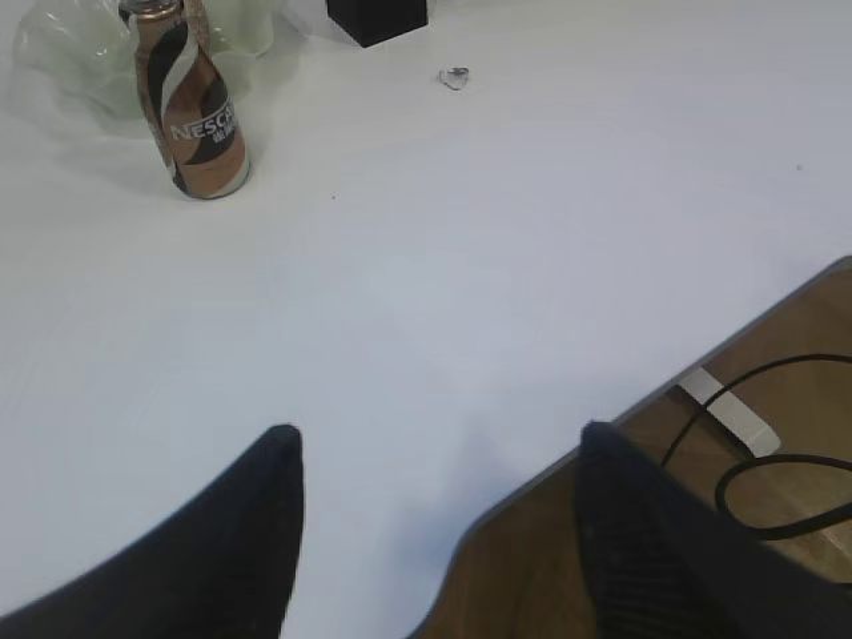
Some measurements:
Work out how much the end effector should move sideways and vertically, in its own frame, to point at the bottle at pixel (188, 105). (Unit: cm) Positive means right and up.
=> [-15.8, 3.6]
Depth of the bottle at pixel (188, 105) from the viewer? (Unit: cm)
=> 42.3
